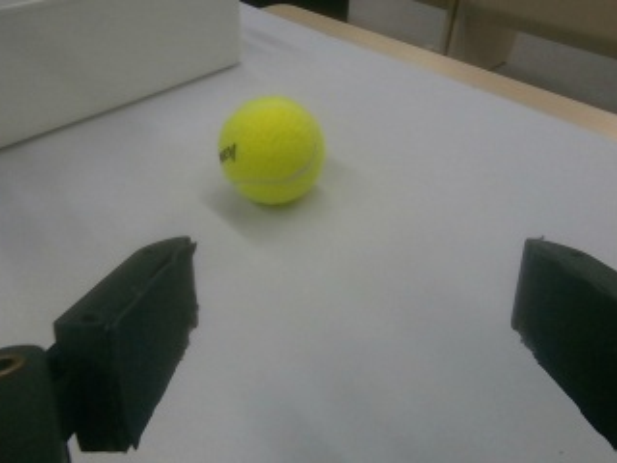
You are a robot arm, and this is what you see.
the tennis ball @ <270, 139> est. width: 0.063 m.
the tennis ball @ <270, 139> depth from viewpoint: 0.238 m.
